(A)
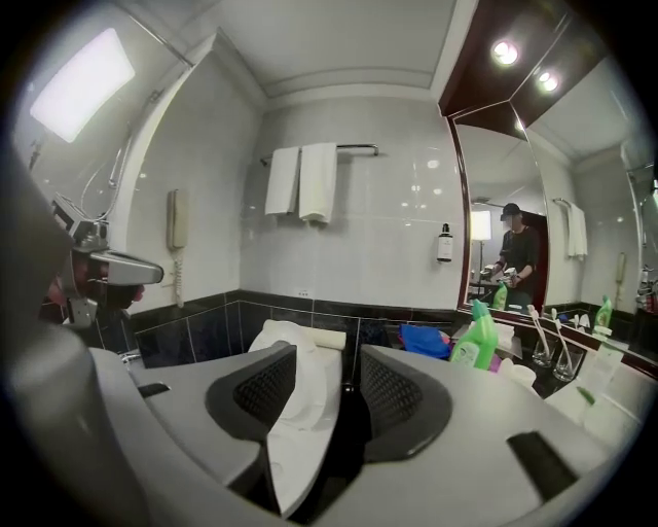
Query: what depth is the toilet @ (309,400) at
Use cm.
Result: 46.5 cm
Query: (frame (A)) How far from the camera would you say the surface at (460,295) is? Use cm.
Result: 60.2 cm
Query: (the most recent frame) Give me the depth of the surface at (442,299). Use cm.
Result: 62.8 cm
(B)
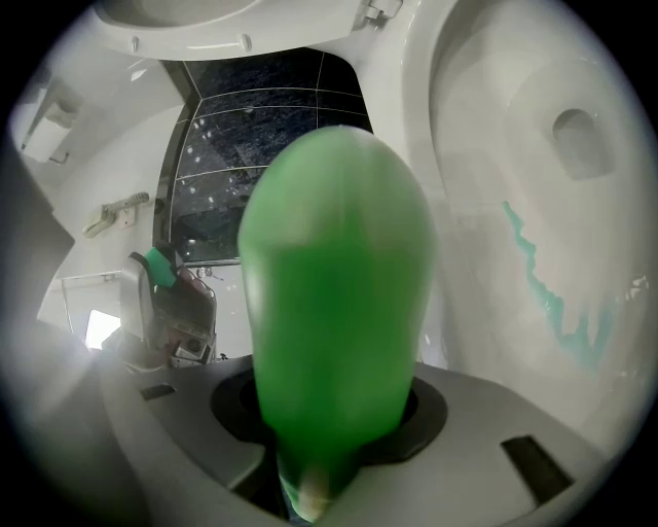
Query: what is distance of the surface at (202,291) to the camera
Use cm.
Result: 16.4 cm
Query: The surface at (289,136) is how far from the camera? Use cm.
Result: 33.9 cm
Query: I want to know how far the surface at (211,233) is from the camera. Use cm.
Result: 31.8 cm
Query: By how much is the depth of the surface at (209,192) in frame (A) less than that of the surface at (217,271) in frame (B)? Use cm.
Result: 18.8 cm
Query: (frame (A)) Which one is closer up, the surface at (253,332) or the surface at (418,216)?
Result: The surface at (418,216)
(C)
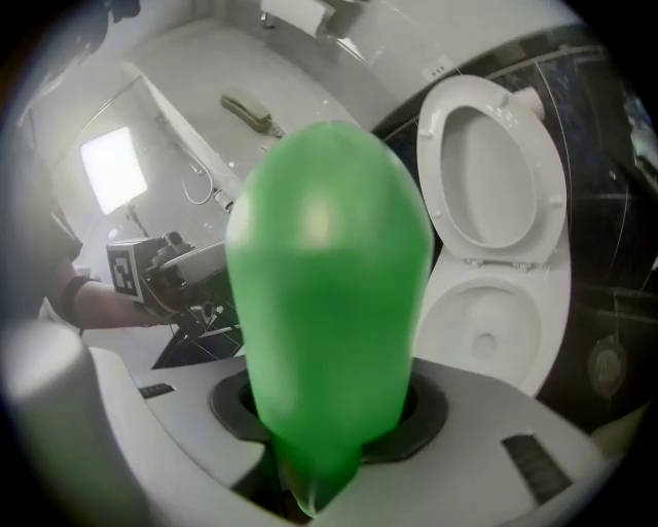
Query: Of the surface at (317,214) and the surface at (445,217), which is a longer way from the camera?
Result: The surface at (445,217)
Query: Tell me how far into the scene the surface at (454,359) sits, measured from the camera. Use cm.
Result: 32.8 cm
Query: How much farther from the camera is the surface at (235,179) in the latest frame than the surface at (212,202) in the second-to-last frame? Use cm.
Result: 10.4 cm
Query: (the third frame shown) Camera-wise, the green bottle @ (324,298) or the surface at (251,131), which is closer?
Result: The green bottle @ (324,298)
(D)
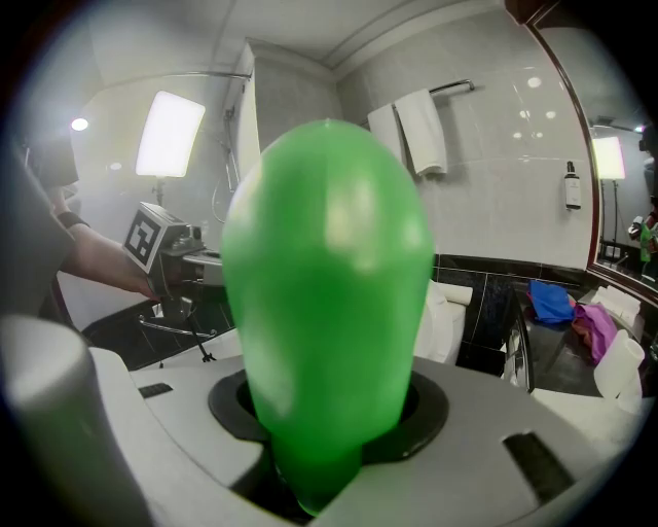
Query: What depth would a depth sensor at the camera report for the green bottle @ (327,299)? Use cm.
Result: 4.3 cm
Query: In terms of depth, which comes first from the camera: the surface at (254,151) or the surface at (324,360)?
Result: The surface at (324,360)
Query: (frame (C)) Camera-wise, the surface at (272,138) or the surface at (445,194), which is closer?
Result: The surface at (445,194)
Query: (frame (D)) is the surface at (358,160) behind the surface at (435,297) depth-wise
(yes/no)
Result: No
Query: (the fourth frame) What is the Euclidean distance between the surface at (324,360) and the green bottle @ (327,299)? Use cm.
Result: 2.0 cm
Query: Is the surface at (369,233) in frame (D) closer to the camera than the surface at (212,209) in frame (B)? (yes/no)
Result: Yes
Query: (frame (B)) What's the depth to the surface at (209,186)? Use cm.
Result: 30.8 cm
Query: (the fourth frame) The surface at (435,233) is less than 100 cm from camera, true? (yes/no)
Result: Yes
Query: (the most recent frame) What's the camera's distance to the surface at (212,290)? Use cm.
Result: 17.0 cm
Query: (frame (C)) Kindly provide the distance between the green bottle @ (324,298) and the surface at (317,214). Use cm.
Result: 2.7 cm
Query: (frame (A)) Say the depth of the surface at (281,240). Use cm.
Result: 76.2 cm
